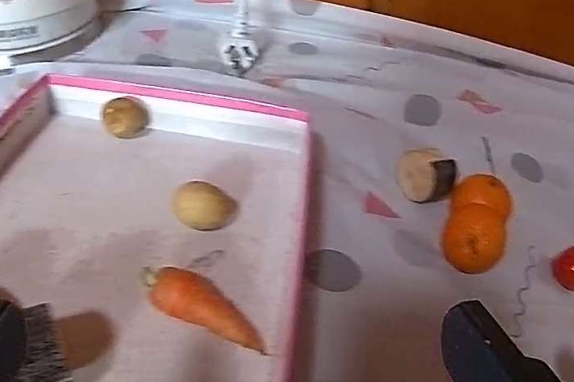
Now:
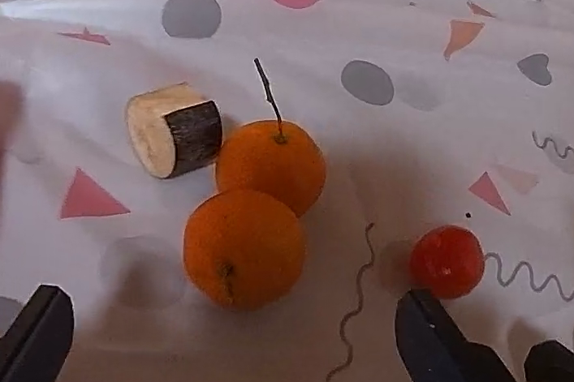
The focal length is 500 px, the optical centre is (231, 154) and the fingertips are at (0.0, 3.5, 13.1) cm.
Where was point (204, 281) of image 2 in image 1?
[455, 254]
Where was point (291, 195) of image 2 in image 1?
[496, 216]
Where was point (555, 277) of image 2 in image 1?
out of view
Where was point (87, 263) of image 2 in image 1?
[384, 239]
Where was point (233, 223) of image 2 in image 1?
[476, 223]
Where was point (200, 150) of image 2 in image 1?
[444, 187]
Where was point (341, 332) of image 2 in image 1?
[518, 297]
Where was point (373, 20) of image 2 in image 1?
[531, 127]
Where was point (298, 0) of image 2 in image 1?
[487, 108]
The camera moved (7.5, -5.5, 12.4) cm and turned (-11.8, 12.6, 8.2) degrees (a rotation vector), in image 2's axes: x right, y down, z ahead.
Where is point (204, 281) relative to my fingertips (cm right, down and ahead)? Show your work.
Same point in image 1: (455, 254)
Lens distortion: large, but it mostly cancels out here
Corrected for the turn = (455, 254) rotated by (11.8, -12.6, -8.2) degrees = (335, 124)
Disparity in y = 124 - 281 = -157 px
Pixels from centre = 124 - 154 = -30 px
Depth = (focal length · move down - pixels from centre · move ahead) / disparity = (500 · (-5.5) - (-30) · 12.4) / (-157) = (-2750 - (-372)) / (-157) = -2378 / (-157) = 15.1 cm
Right of the camera = (x - centre x) · depth / focal length = (204 - 231) · 15.1 / 500 = -0.8 cm
Down from the camera = (y - centre y) · depth / focal length = (281 - 154) · 15.1 / 500 = 3.8 cm
Offset = (right, down, depth) - fingertips = (-0.8, 3.8, 15.1) - (0.0, 3.5, 13.1) = (-0.8, 0.3, 2.0) cm
Between the fingers? no
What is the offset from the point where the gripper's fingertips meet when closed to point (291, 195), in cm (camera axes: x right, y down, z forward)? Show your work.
Same point in image 1: (496, 216)
Lens distortion: large, but it mostly cancels out here
Corrected for the turn = (496, 216) rotated by (11.8, -12.6, -8.2) degrees = (367, 84)
Disparity in y = 84 - 195 = -111 px
Pixels from centre = 84 - 154 = -70 px
Depth = (focal length · move down - pixels from centre · move ahead) / disparity = (500 · (-5.5) - (-70) · 12.4) / (-111) = (-2750 - (-868)) / (-111) = -1882 / (-111) = 17.0 cm
Right of the camera = (x - centre x) · depth / focal length = (291 - 231) · 17.0 / 500 = 2.0 cm
Down from the camera = (y - centre y) · depth / focal length = (195 - 154) · 17.0 / 500 = 1.4 cm
Offset = (right, down, depth) - fingertips = (2.0, 1.4, 17.0) - (0.0, 3.5, 13.1) = (2.0, -2.1, 3.9) cm
Between the fingers? no
